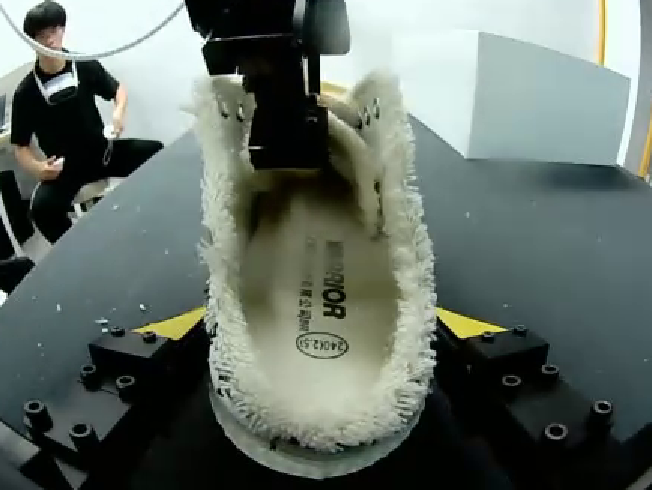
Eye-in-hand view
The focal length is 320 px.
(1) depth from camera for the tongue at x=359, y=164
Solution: 5.2 inches
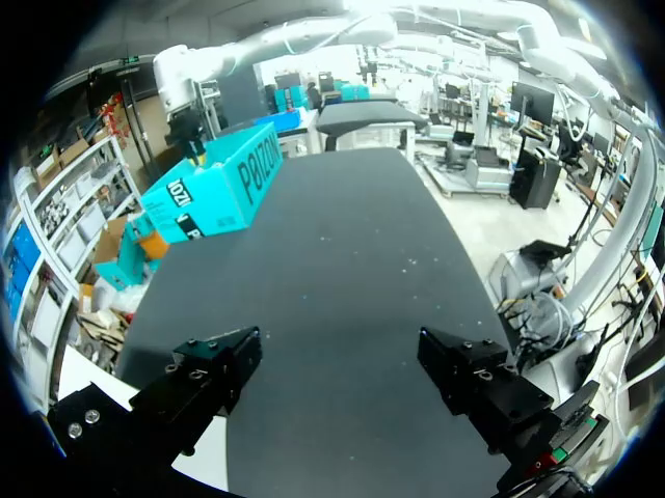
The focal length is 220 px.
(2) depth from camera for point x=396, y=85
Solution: 119.4 inches
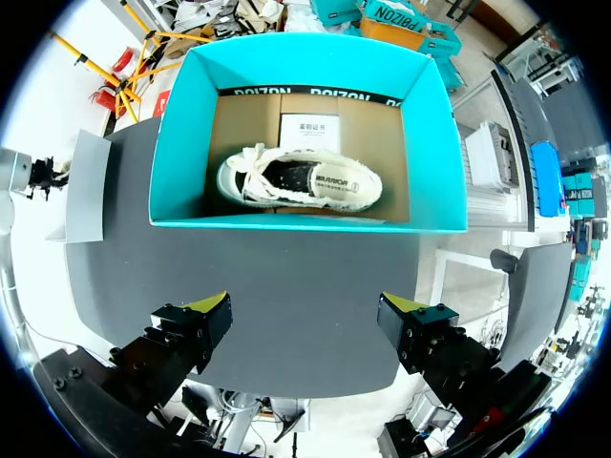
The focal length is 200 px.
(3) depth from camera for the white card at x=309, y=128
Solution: 13.6 inches
